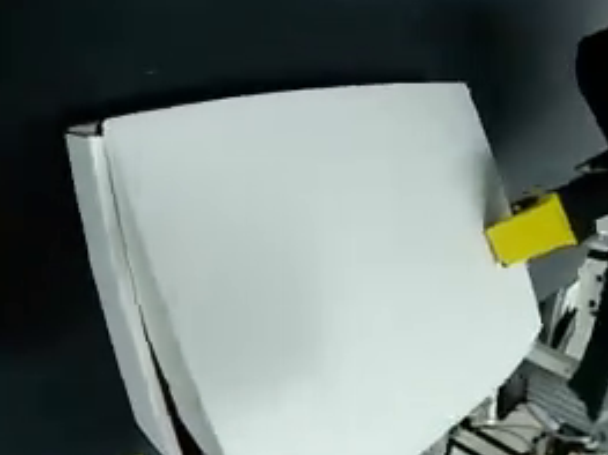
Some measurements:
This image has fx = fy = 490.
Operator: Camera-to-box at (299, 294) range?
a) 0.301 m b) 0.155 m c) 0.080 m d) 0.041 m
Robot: b
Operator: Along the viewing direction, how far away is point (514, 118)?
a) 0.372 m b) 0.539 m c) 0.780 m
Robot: a
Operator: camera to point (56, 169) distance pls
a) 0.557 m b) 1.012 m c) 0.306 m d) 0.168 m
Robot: d
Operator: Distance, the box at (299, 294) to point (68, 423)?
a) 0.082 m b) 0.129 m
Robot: b
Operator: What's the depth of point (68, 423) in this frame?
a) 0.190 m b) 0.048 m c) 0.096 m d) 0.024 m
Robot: a
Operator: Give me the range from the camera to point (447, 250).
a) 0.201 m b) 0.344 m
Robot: a
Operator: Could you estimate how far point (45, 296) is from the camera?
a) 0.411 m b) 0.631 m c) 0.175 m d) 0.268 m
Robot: c
